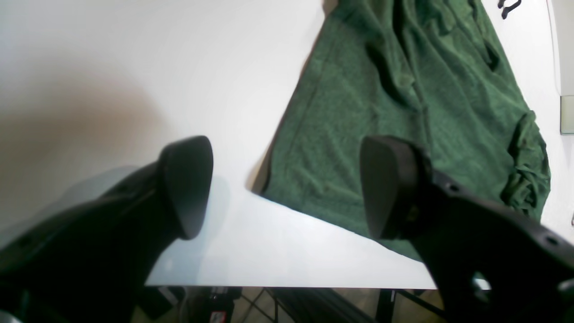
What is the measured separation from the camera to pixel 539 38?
0.55 metres

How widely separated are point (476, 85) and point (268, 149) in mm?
372

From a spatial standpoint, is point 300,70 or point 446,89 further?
point 446,89

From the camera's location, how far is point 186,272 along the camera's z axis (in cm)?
17.6

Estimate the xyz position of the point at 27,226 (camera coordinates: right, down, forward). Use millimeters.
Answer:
(-153, 36, 137)

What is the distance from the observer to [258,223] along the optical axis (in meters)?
0.20

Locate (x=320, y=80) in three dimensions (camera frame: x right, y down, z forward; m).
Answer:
(0.028, -0.080, 0.233)

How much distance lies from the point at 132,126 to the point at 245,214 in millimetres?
102

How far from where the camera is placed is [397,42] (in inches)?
11.36

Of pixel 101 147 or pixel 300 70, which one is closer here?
pixel 101 147

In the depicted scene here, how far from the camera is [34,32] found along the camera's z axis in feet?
0.46

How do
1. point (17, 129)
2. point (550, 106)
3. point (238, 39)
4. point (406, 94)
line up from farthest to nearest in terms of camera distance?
point (550, 106) > point (406, 94) > point (238, 39) > point (17, 129)

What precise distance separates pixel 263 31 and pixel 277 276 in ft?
0.69

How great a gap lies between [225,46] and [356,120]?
145 millimetres

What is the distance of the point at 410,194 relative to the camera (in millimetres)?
75

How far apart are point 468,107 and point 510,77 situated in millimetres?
179

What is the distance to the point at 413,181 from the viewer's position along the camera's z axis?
74 mm

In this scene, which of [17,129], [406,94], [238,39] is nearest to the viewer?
[17,129]

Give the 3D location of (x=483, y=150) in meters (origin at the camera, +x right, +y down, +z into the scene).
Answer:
(0.325, -0.024, 0.411)

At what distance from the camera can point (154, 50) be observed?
167 millimetres

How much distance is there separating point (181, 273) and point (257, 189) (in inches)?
3.20

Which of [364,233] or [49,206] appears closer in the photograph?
[49,206]

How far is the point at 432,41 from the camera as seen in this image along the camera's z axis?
1.043ft
